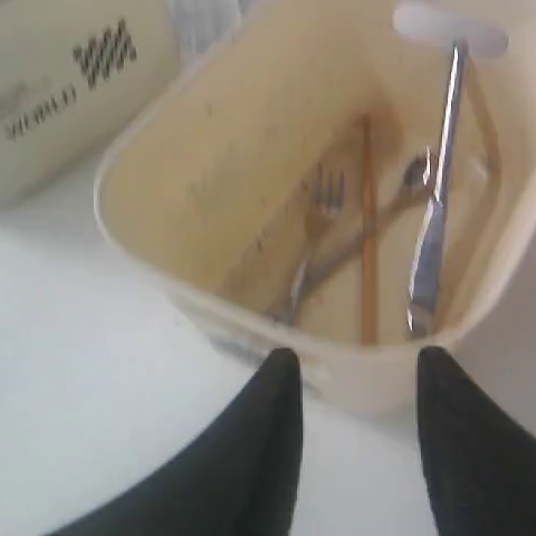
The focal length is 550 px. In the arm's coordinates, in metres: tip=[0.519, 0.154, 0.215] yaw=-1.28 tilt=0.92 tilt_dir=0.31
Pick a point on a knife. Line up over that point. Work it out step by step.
Knife: at (437, 212)
Spot straight below the gripper: (349, 514)
Gap right in the picture ≈ 0.063 m
Gap up in the picture ≈ 0.199 m
Picture right, in the arm's axes = (cos(yaw), sin(yaw)) = (cos(-1.28), sin(-1.28)) = (0.287, -0.958)
Picture up, in the arm's axes = (-sin(yaw), cos(yaw)) = (0.958, 0.287)
Move = gap right · picture right + gap up · picture up = 0.063 · (0.287, -0.958) + 0.199 · (0.958, 0.287) = (0.209, -0.003) m
Goal = tip + move = (0.519, 0.154) + (0.209, -0.003) = (0.728, 0.151) m
Length of the move = √(0.209² + (-0.003)²) = 0.209 m
Lined up to begin with (within 0.02 m)? 0.209 ≥ 0.02, so no
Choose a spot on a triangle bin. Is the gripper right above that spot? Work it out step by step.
Triangle bin: at (240, 134)
Spot straight below the gripper: (349, 514)
Gap right in the picture ≈ -0.063 m
Gap up in the picture ≈ 0.185 m
Picture right, in the arm's axes = (cos(yaw), sin(yaw)) = (cos(-1.28), sin(-1.28)) = (0.287, -0.958)
Picture up, in the arm's axes = (-sin(yaw), cos(yaw)) = (0.958, 0.287)
Move = gap right · picture right + gap up · picture up = -0.063 · (0.287, -0.958) + 0.185 · (0.958, 0.287) = (0.159, 0.113) m
Goal = tip + move = (0.519, 0.154) + (0.159, 0.113) = (0.678, 0.267) m
Length of the move = √(0.159² + 0.113²) = 0.195 m
Lined up (within 0.02 m)? 0.195 ≥ 0.02, so no
